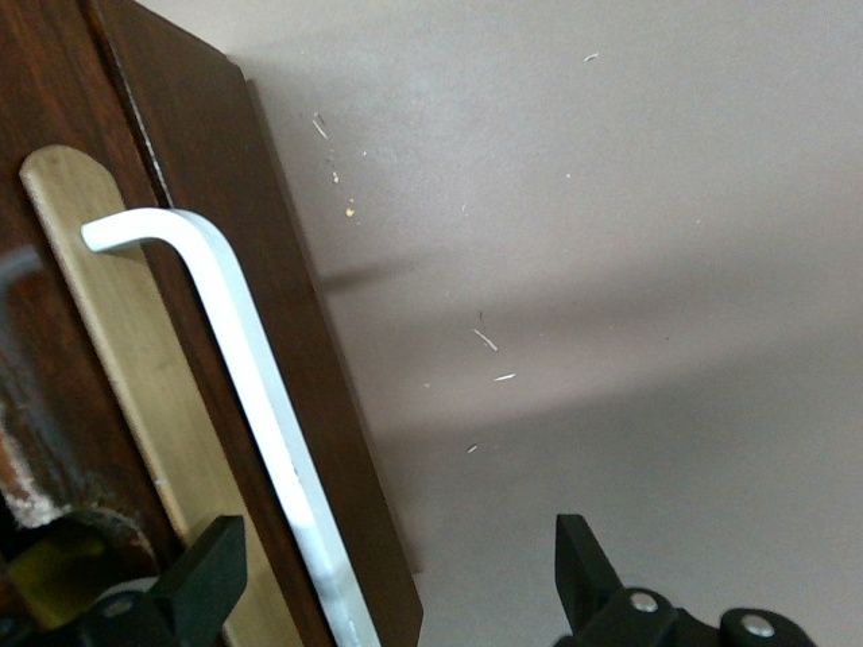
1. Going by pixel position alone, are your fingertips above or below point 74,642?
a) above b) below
a)
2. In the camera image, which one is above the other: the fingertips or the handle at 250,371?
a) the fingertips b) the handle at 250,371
b)
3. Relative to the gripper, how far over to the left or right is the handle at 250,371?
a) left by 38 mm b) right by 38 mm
a)
